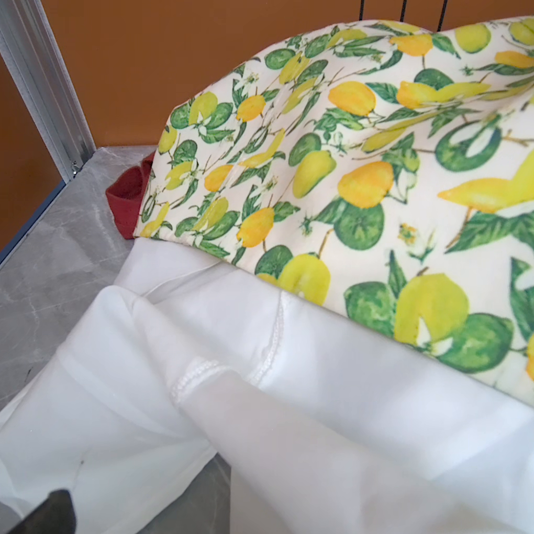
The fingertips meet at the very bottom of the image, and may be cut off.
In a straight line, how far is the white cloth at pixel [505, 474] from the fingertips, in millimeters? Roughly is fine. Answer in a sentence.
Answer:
The Euclidean distance from the gripper fingertips to the white cloth at pixel [505, 474] is 85 millimetres.
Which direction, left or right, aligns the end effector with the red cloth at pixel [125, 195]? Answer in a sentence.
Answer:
Relative to my fingers, the red cloth at pixel [125, 195] is on my left.
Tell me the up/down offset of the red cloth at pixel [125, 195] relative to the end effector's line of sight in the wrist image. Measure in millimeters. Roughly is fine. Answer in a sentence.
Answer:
In the wrist view, the vertical jog that puts the tool tip in line with the red cloth at pixel [125, 195] is 35 millimetres up.
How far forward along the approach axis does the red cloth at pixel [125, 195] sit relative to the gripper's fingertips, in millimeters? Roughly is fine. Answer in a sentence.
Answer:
The along-axis distance from the fingertips to the red cloth at pixel [125, 195] works out to 243 millimetres.
